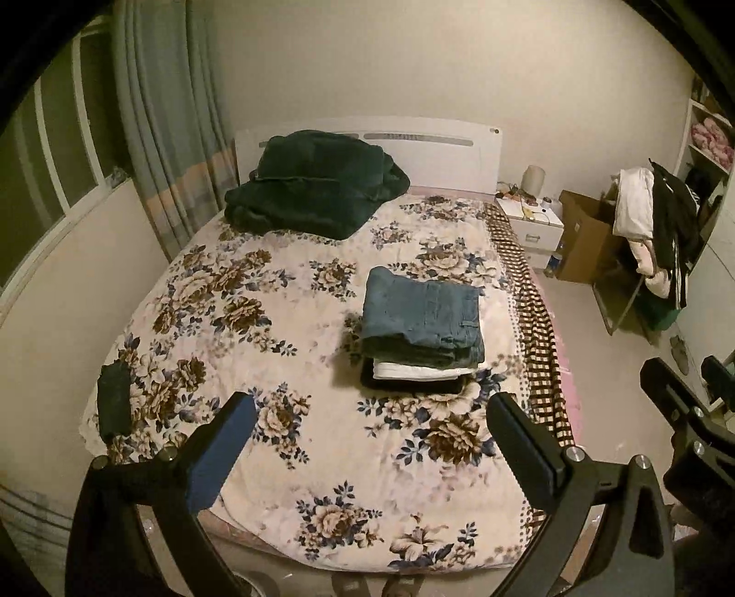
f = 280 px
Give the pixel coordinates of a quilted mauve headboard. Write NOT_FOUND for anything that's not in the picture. NOT_FOUND
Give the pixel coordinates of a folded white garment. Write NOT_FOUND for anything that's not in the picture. (414, 371)
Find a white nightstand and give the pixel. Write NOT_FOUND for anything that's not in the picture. (535, 228)
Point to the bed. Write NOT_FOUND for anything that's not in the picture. (294, 459)
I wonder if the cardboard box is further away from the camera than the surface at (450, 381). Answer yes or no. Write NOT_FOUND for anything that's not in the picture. Yes
